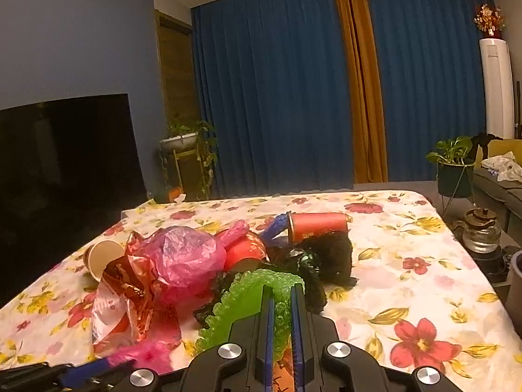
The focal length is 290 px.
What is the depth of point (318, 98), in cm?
288.6
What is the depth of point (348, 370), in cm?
7.0
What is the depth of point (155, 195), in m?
1.938
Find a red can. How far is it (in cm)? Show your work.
Pixel: (305, 226)
Edge pixels: (288, 228), (347, 227)
Size in pixels = √((347 - 288)² + (228 - 227)²) = 59 px
True size ≈ 8.7 cm
Distance = focal length × true size / size in pixels = 290 × 8.7 / 59 = 42.8 cm
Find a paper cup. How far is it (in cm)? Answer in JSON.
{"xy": [103, 251], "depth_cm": 40.4}
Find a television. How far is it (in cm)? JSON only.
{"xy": [41, 181], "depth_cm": 99.4}
